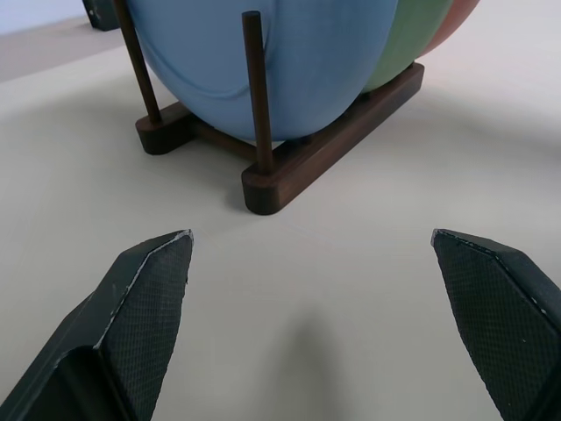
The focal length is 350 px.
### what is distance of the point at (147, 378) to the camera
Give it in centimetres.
6.9 cm.

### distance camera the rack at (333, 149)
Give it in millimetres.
225 mm.

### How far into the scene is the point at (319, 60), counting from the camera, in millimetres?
151 mm.

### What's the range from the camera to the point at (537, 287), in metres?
0.065 m.

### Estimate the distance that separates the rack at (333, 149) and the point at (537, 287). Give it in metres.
0.171 m.

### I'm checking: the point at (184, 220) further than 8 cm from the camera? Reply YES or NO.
YES.

